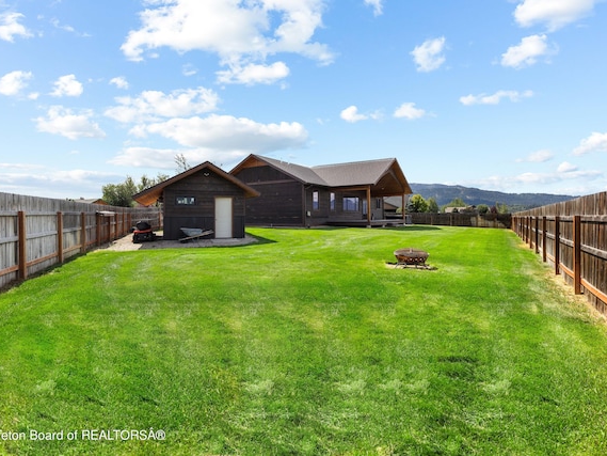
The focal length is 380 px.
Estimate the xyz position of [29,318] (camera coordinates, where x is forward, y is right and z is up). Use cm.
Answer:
(613, -450, -149)

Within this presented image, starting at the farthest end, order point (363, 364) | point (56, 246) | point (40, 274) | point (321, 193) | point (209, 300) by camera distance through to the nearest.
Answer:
point (321, 193) > point (56, 246) > point (40, 274) > point (209, 300) > point (363, 364)

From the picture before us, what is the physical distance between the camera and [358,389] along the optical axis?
14.9ft

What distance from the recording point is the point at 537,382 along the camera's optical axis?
4.54 metres

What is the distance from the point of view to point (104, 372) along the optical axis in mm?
4676

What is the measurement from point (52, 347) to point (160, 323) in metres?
1.52

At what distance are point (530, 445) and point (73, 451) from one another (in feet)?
14.1

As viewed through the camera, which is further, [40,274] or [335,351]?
[40,274]

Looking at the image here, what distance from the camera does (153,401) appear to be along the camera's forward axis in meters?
4.22

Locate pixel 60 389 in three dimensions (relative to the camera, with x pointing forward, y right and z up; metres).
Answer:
(4.30, -2.80, -1.85)

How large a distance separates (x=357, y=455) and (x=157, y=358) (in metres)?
2.90

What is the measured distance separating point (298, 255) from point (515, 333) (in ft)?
25.2

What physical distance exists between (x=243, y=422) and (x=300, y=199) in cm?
2484

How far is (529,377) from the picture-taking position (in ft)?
15.3

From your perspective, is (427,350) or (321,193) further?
(321,193)

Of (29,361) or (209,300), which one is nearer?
(29,361)

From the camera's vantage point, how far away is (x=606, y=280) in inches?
243

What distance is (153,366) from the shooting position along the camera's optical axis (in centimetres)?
486

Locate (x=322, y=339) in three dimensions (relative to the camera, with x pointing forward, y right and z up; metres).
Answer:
(5.72, 0.28, -1.67)

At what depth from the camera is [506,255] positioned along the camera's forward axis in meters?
13.4

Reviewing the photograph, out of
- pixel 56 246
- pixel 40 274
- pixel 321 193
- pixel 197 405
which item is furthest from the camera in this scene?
pixel 321 193

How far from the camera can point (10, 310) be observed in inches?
260

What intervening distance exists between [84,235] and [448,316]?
13.3 meters
